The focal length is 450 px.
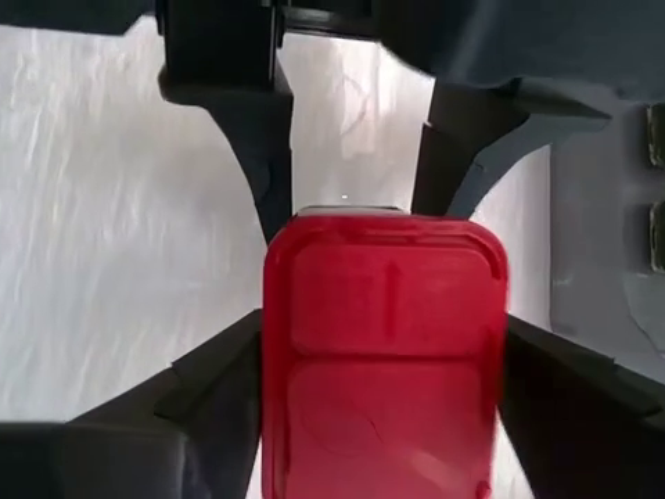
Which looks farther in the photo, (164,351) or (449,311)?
(164,351)

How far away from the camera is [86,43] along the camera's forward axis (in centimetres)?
21.4

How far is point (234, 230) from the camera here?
0.726 ft

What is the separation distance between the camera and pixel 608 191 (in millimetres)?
242

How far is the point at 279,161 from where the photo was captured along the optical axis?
108 mm

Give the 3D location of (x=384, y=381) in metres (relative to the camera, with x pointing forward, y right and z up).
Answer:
(0.080, 0.009, -0.024)

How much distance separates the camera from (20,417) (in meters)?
0.203

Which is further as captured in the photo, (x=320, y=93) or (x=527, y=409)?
(x=320, y=93)

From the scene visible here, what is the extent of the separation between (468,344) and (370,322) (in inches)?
0.73

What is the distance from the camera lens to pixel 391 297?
79mm

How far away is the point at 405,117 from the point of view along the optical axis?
237 mm

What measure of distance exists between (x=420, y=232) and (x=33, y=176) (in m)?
0.204

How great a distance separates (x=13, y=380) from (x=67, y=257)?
0.199 ft

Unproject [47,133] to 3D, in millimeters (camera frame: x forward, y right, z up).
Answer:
(210, -134, 54)

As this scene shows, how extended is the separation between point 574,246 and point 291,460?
8.17 inches

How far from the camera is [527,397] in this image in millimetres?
86

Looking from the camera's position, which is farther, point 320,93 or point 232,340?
point 320,93
